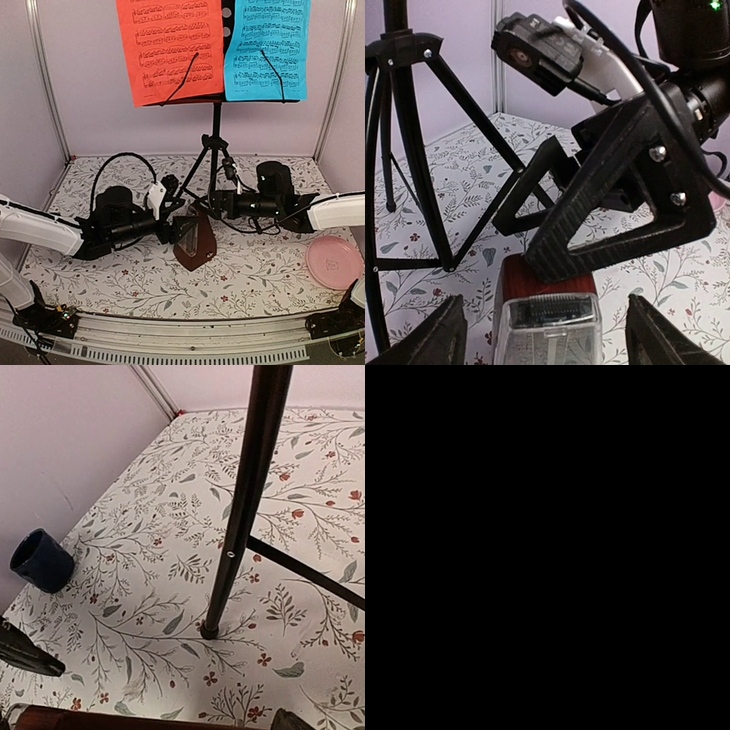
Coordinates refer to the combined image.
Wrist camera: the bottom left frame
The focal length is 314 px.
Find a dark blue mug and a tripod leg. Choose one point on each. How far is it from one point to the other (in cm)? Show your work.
Dark blue mug: pixel (41, 560), depth: about 49.9 cm
Tripod leg: pixel (249, 495), depth: about 13.0 cm
Offset in the image plane: about 21.0 cm
Depth offset = 49.9 - 13.0 = 36.9 cm
Straight-line distance = sqrt(offset in the image plane^2 + depth offset^2) = sqrt(21.0^2 + 36.9^2) = 42.5 cm
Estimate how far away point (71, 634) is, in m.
0.451
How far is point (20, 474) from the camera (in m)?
0.623
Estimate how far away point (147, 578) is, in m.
0.421
